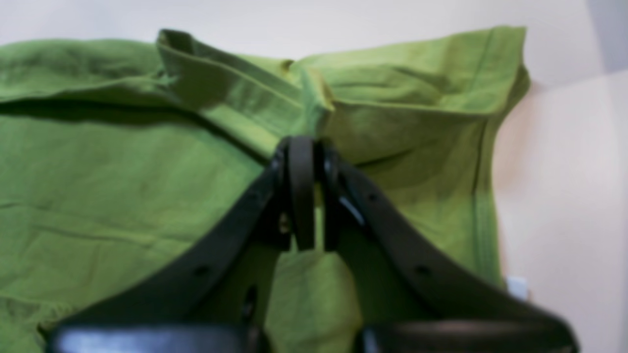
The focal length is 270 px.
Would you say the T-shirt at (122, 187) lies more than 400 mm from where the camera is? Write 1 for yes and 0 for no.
0
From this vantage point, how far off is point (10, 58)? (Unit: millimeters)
The depth is 173 mm.
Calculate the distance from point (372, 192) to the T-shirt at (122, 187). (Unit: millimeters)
Roughly 154 mm in a straight line.
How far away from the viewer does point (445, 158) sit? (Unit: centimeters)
The camera is 15.7 cm from point (445, 158).
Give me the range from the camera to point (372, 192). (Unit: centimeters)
Approximately 8.4 cm.
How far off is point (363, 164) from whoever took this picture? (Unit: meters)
About 0.159 m.
